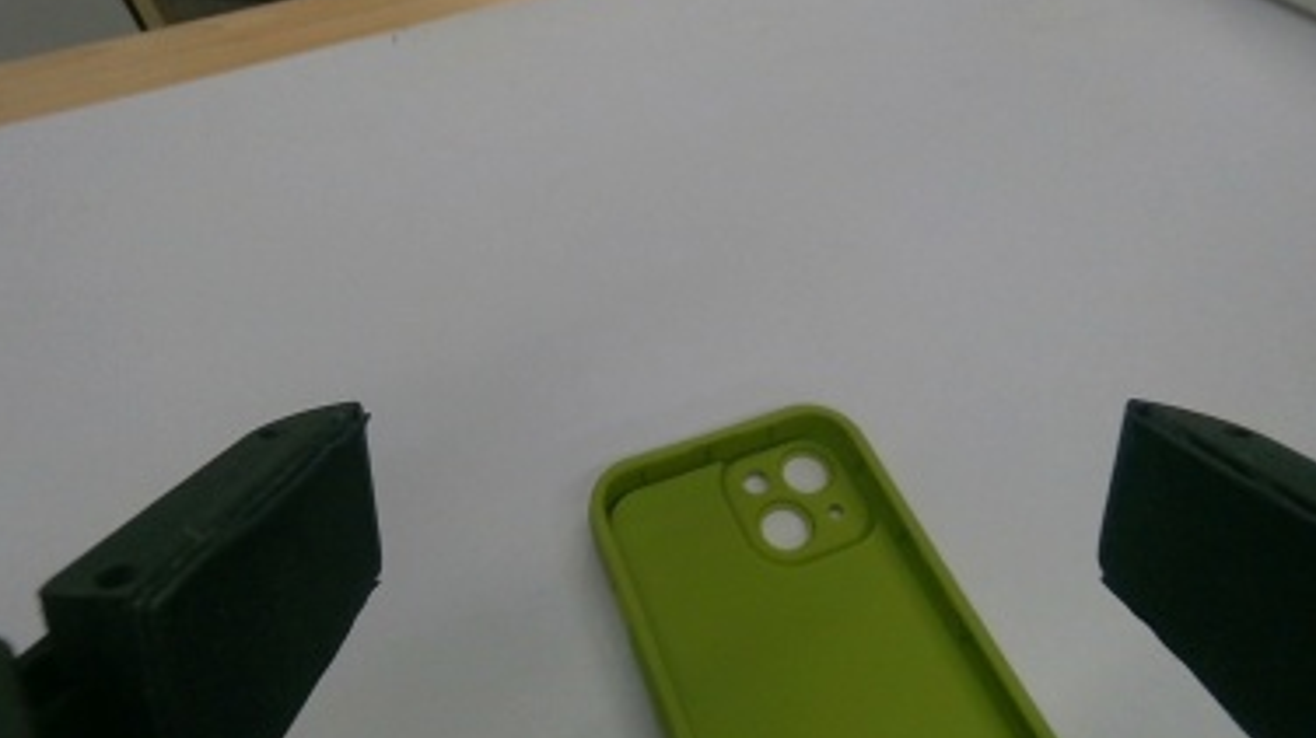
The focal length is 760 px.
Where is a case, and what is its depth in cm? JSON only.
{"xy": [827, 648], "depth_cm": 17.9}
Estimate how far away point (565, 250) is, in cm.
26.0
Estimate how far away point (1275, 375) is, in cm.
23.4
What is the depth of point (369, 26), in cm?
37.6
